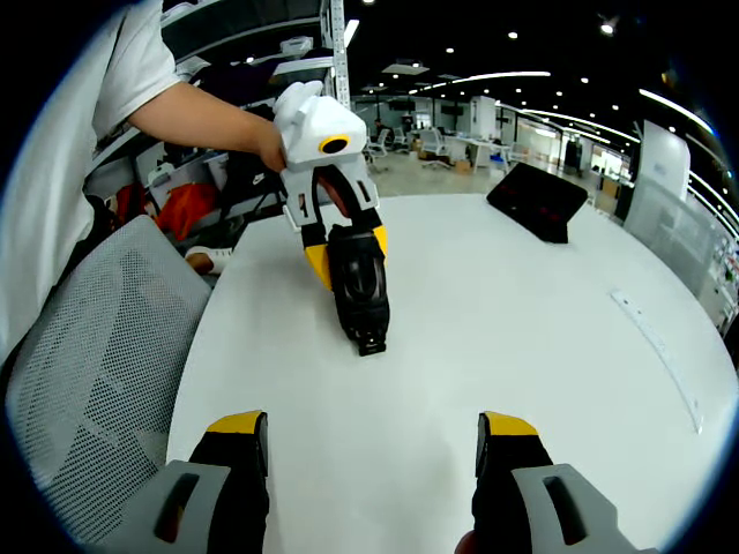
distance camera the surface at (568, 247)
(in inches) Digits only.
13.8
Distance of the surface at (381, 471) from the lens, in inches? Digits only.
5.2
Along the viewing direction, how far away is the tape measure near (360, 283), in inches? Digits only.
7.6
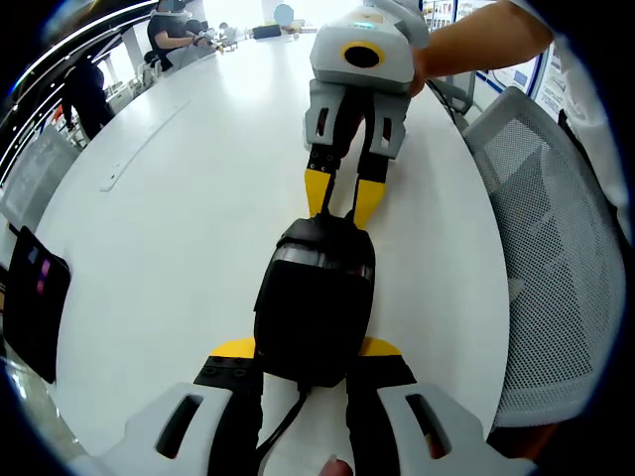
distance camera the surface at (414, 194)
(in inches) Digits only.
8.0
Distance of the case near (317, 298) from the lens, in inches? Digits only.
2.7
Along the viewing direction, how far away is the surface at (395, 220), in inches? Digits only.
7.5
